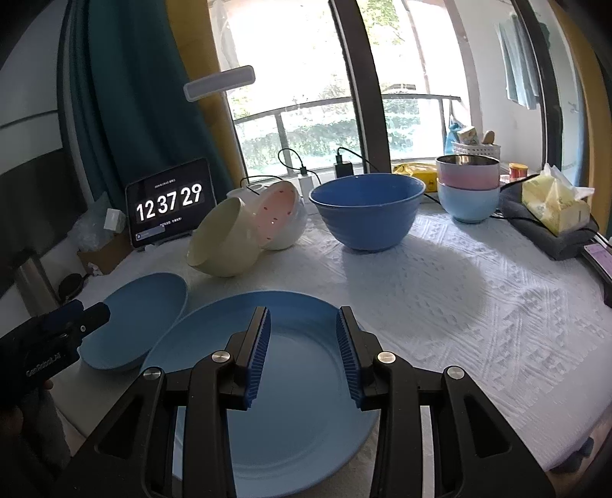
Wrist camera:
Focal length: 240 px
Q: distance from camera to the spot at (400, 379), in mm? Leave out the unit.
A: 63
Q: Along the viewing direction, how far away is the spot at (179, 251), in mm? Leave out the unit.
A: 445
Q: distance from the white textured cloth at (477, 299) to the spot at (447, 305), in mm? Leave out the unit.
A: 38
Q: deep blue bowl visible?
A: Yes
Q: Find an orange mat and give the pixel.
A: Not in this picture
